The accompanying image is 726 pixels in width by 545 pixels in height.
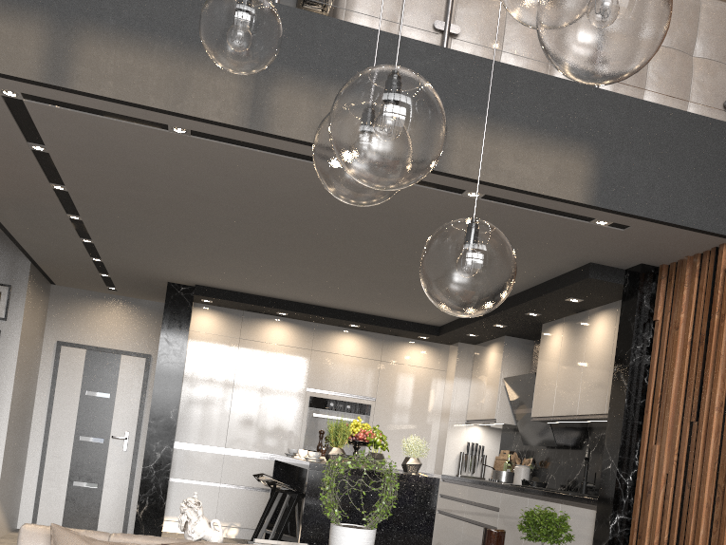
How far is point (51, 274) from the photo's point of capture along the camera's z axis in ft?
28.5

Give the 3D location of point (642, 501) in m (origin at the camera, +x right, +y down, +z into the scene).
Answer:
(1.70, 1.37, 4.82)

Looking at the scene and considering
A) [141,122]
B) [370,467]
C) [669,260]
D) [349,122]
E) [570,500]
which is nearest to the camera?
[349,122]

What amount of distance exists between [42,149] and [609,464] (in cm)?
374

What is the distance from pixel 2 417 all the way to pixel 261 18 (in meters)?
6.89

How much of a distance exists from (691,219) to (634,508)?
1.75 m

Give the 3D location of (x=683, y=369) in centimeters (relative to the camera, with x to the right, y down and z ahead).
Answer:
(185, 55, 468)

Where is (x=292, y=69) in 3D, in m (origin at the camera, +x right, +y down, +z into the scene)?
(-0.32, -0.91, 4.11)

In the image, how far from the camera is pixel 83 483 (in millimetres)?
8939

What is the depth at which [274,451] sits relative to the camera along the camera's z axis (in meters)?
8.38

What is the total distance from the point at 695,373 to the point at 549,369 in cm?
216

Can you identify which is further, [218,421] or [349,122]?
[218,421]

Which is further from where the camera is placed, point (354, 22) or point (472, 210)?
point (472, 210)

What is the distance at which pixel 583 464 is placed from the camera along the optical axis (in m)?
6.66

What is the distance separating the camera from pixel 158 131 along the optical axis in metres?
4.23

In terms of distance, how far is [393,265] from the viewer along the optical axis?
6203 mm

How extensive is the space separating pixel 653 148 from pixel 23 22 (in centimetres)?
302

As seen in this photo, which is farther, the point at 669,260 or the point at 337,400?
the point at 337,400

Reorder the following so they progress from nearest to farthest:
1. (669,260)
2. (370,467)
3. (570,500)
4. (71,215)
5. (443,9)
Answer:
(370,467), (443,9), (669,260), (570,500), (71,215)

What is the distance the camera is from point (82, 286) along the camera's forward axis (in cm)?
915

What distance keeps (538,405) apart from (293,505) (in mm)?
2344

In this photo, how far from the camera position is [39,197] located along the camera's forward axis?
5757mm

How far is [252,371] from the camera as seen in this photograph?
850 centimetres
